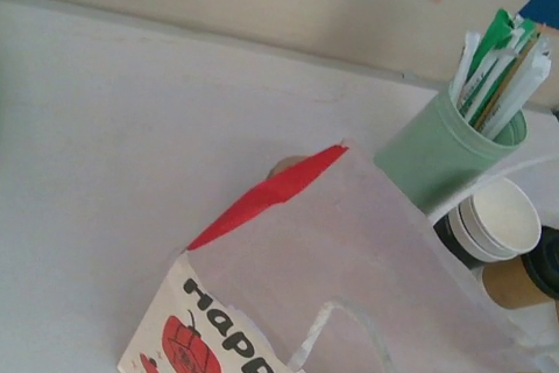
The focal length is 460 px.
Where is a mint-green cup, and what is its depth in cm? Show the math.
Pixel: (437, 153)
Opposite edges: (422, 111), (481, 172)
Size in pixels = sqrt((481 - 422)^2 + (172 - 111)^2) = 85 px
Actual size: about 9.4 cm
Depth = focal length * actual size / size in pixels = 460 * 9.4 / 85 = 50.9 cm
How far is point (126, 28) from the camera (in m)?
0.56
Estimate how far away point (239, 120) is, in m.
0.56
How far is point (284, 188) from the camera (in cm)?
21.8
